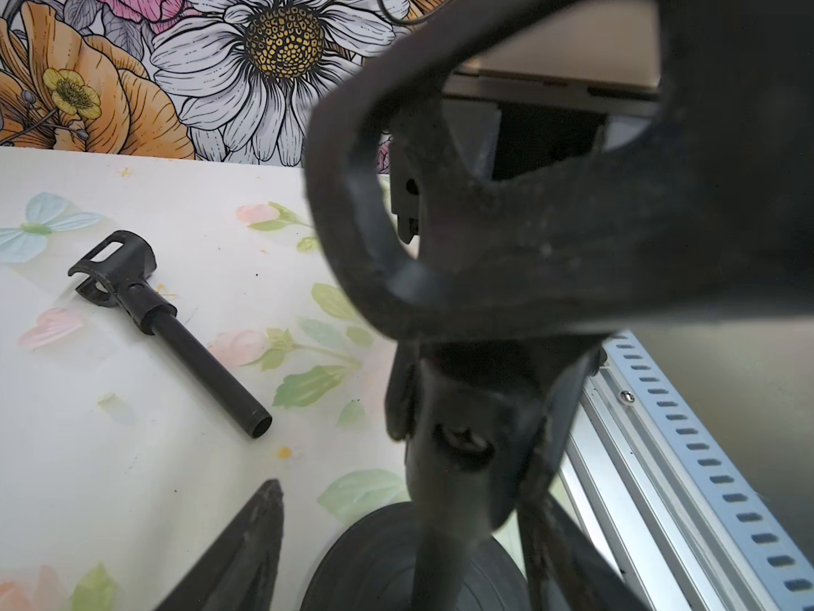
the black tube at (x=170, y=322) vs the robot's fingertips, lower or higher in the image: higher
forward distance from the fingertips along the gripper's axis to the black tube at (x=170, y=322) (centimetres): 16.6
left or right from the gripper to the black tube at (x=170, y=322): left
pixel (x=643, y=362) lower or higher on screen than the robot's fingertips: higher
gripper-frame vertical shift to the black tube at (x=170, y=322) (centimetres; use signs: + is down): 5.4
